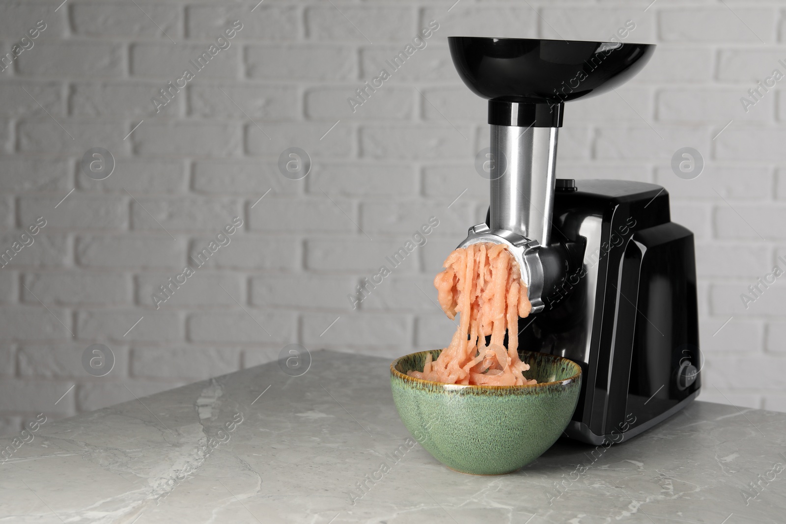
Please determine how far apart the black hopper bowl located at (x=544, y=68) and the chrome metal tube located at (x=523, y=180) are. Report lengths in centimeters.
Answer: Roughly 10.3 centimeters
Please determine how far apart the green ceramic bowl located at (x=487, y=414) and the glossy black plastic housing located at (x=621, y=305) are. Report lengths in centimeters.
Answer: Roughly 19.3 centimeters
Please determine how far apart the spot at (x=627, y=284) and the electric meat grinder located at (x=586, y=237) are. Report lengths in centimeters.
Answer: Roughly 5.5 centimeters
Please determine how far apart the spot at (x=483, y=61) and the spot at (x=535, y=273) are. Report lengths in centimeters.
Answer: Roughly 18.2 centimeters
The chrome metal tube located at (x=523, y=180): less than 240 centimeters from camera?
Answer: Yep
